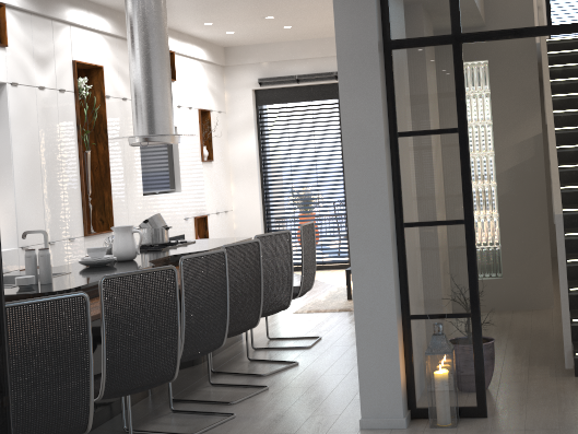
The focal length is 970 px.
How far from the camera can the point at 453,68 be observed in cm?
535

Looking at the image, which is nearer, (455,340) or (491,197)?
(455,340)

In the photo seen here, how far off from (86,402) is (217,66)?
10.3 m

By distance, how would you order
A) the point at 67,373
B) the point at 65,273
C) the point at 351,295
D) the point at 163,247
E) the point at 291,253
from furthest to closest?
the point at 351,295 > the point at 163,247 > the point at 291,253 > the point at 65,273 > the point at 67,373

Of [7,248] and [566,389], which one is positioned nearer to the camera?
[566,389]

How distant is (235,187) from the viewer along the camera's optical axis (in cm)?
1432

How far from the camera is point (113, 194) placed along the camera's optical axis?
1048 centimetres

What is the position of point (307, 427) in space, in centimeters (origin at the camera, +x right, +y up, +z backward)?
(11, -119, -555)

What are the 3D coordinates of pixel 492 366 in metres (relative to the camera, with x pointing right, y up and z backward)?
(1.27, -0.94, -6.04)

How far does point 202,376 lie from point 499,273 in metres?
3.39

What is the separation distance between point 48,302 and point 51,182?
17.8ft

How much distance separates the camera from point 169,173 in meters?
12.3

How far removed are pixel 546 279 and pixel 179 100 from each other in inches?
219

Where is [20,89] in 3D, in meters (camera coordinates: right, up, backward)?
(-2.39, 1.14, -8.75)

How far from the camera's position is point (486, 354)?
600 centimetres

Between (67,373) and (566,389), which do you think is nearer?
(67,373)

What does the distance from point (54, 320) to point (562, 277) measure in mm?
3547

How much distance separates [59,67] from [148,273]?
5109mm

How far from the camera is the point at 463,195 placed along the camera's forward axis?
538 centimetres

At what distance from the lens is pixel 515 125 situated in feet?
29.6

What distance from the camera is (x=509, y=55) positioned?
8994 mm

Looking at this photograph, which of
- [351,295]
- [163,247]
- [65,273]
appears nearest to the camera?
[65,273]

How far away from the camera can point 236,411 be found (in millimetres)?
6074
